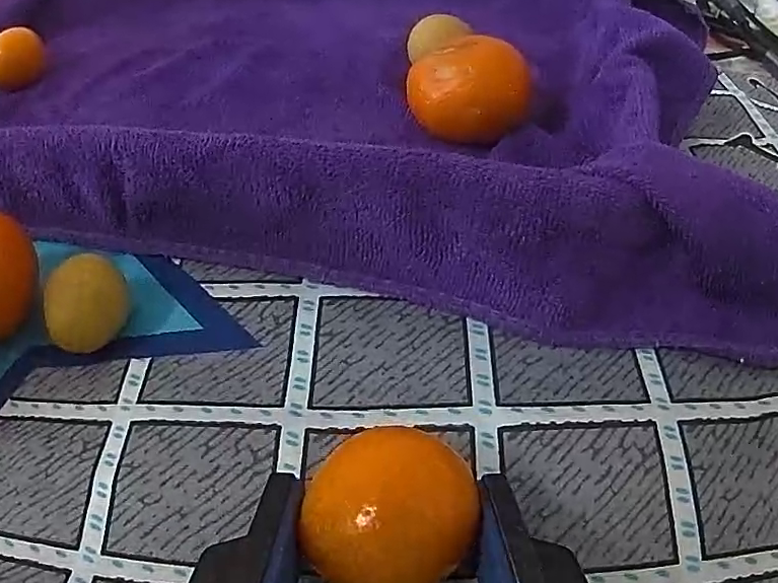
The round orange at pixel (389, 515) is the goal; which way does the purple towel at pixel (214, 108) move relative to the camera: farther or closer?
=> closer
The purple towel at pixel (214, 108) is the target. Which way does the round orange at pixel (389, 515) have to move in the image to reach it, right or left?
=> left
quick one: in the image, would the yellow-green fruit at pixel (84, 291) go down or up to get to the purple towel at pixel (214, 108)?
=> up
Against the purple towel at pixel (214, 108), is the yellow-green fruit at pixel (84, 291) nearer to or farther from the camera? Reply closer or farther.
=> closer
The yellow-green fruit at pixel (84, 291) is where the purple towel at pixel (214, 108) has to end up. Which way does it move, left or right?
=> left
